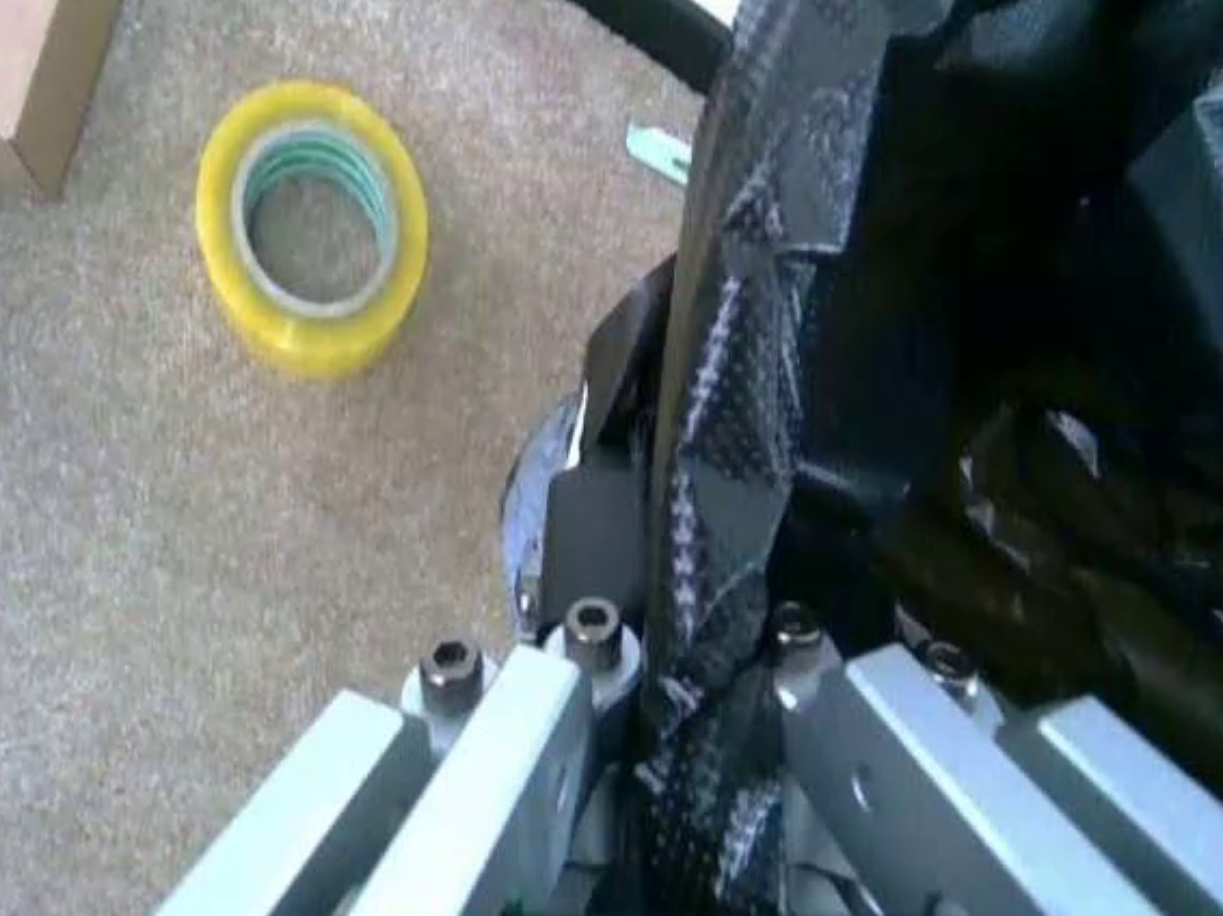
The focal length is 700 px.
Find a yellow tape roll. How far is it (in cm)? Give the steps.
Pixel: (286, 130)
Edge pixels: (197, 230), (426, 230)
Apparent size = 426 - 197 = 229 px
Actual size: about 12.1 cm
Distance = focal length * actual size / apparent size = 700 * 12.1 / 229 = 37.0 cm
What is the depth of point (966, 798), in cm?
6.9
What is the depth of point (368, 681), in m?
0.40
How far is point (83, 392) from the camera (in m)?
0.36
